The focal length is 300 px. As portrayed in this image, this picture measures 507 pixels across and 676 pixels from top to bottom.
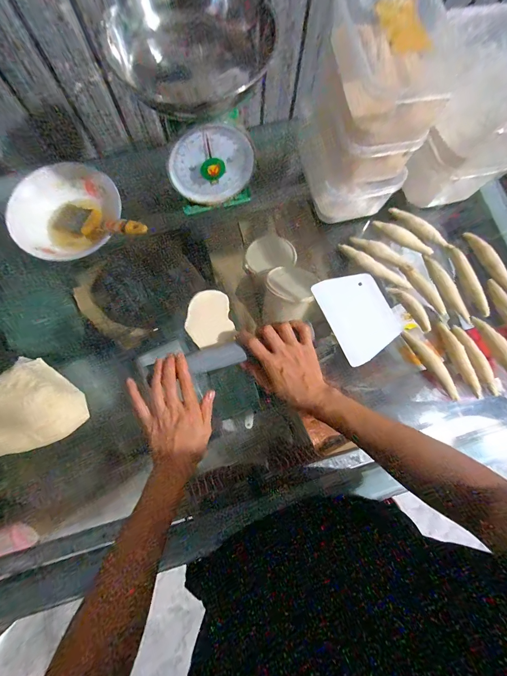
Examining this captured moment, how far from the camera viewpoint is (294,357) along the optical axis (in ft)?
1.455

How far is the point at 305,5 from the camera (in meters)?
0.620

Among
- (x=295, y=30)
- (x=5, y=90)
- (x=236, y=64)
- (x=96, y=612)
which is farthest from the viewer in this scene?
(x=295, y=30)

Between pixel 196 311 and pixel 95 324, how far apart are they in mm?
672

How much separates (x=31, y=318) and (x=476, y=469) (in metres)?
1.096

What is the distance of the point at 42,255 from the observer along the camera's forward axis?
48.7cm

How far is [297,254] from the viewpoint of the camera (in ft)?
3.498

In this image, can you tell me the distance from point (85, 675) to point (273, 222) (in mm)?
1077

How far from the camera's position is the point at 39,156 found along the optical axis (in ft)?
2.197

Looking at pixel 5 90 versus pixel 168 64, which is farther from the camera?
pixel 5 90

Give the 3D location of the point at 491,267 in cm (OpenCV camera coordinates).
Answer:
(42.6, -12.7, 54.0)

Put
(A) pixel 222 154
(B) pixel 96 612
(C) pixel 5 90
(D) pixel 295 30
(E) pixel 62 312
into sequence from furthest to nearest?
(E) pixel 62 312 → (D) pixel 295 30 → (C) pixel 5 90 → (A) pixel 222 154 → (B) pixel 96 612

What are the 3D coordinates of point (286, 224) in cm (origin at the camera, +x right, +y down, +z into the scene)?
(11.3, -39.4, 104.3)

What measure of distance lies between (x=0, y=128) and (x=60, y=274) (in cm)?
41.8

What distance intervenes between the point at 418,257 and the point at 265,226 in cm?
64.9

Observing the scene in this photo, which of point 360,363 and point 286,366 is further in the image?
point 360,363

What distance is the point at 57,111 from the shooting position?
64.9 cm

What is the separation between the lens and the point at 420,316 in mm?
501

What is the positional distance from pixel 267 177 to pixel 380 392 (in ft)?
2.855

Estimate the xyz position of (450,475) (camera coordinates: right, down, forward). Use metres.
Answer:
(0.219, 0.153, 0.336)

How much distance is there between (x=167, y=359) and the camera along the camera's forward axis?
437mm

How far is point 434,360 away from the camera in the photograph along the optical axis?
47.7 centimetres

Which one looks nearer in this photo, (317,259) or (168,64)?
(168,64)
